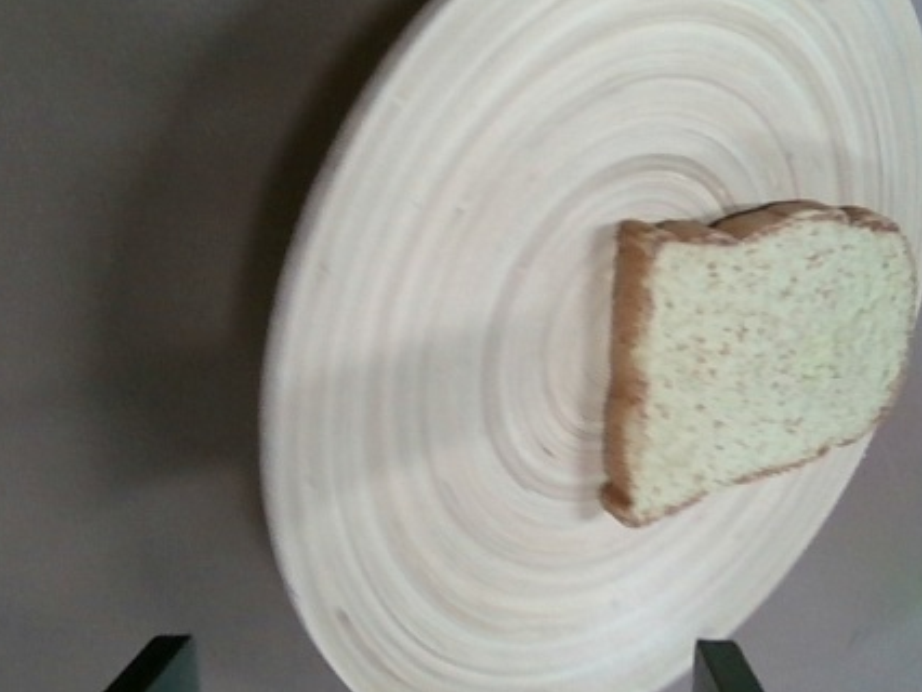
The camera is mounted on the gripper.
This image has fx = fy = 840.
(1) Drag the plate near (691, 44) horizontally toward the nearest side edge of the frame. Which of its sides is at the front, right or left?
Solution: Right.
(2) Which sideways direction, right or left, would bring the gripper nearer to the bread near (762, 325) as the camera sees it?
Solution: Right.
